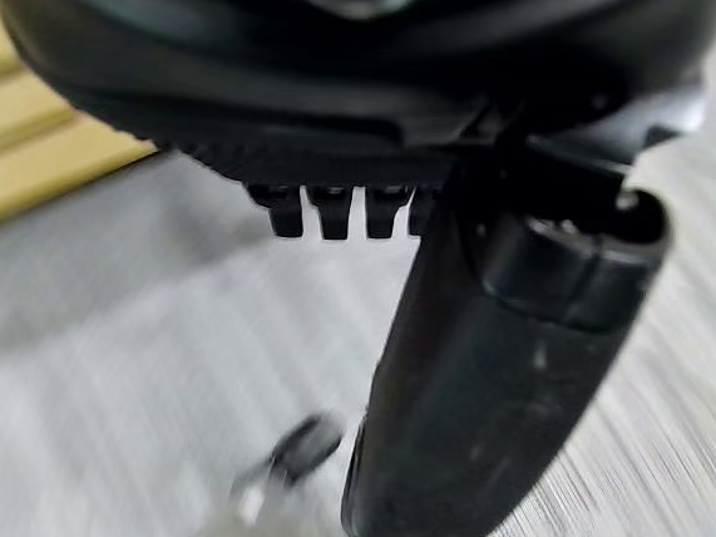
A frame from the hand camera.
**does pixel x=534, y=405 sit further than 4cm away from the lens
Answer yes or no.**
Yes

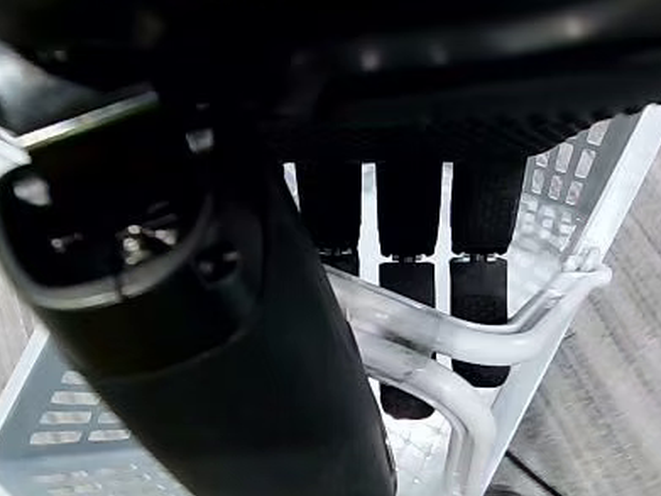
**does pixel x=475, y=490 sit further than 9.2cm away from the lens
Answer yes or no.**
Yes

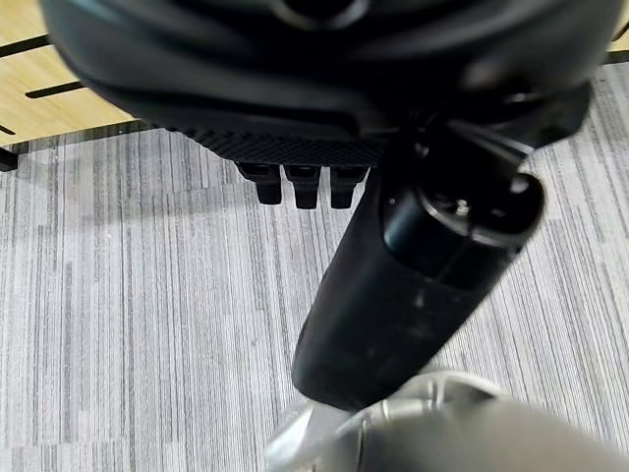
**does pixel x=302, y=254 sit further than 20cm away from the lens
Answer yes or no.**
Yes

